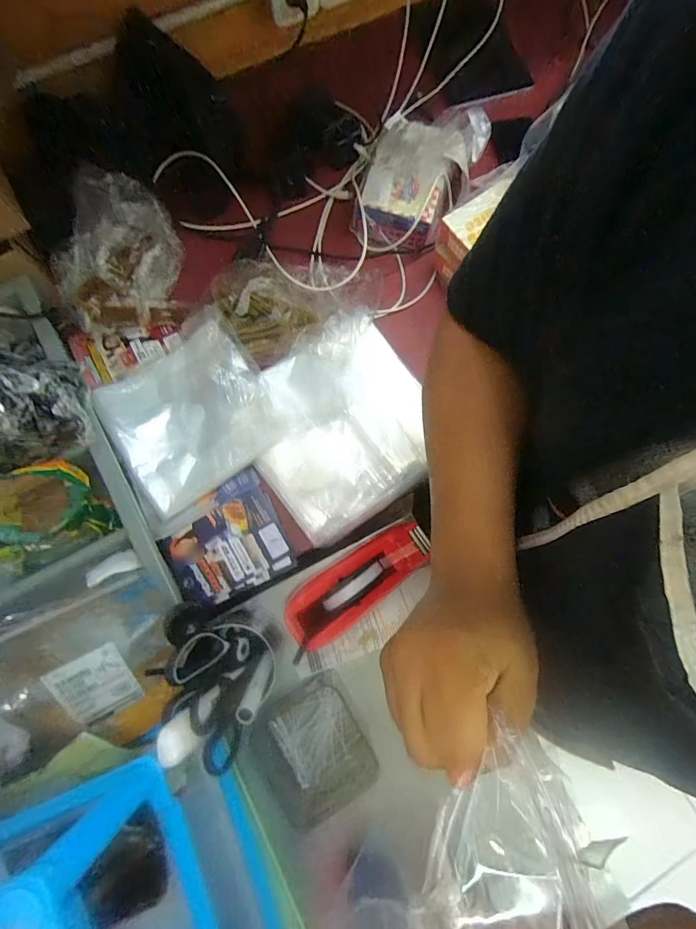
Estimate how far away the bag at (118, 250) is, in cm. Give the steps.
Edges: (97, 166), (98, 336)
Real span ≈ 23.1 cm
Span in the image = √((98 − 97)² + (336 − 166)²) = 170 px
Focal length ≈ 420 px
Depth = focal length × real span ÷ span in the image = 420 × 23.1 ÷ 170 = 57.1 cm
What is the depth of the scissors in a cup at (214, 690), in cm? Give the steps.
Edges: (216, 617), (216, 776)
Real span ≈ 16.8 cm
Span in the image = 776 − 617 = 159 px
Depth = focal length × real span ÷ span in the image = 420 × 16.8 ÷ 159 = 44.4 cm
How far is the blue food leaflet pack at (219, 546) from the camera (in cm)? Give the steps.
Edges: (169, 568), (280, 517)
Real span ≈ 16.0 cm
Span in the image = √((280 − 169)² + (568 − 517)²) = 122 px
Depth = focal length × real span ÷ span in the image = 420 × 16.0 ÷ 122 = 55.1 cm
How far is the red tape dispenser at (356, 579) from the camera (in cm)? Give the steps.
Edges: (289, 632), (424, 534)
Real span ≈ 20.7 cm
Span in the image = √((424 − 289)² + (632 − 534)²) = 167 px
Depth = focal length × real span ÷ span in the image = 420 × 20.7 ÷ 167 = 52.1 cm
